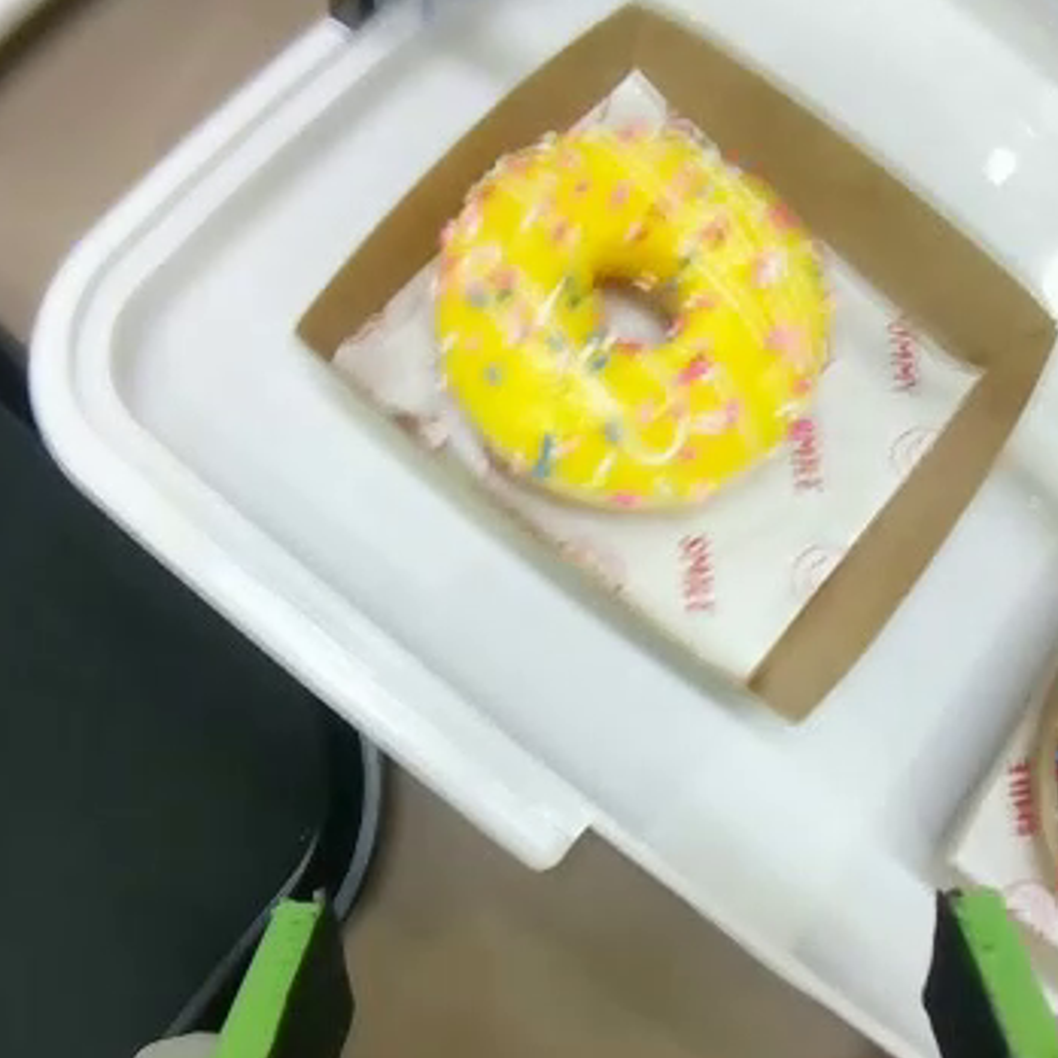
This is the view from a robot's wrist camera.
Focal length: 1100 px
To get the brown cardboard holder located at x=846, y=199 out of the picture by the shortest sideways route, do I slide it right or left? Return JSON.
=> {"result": "right"}
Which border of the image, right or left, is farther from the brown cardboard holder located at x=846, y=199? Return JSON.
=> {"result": "left"}
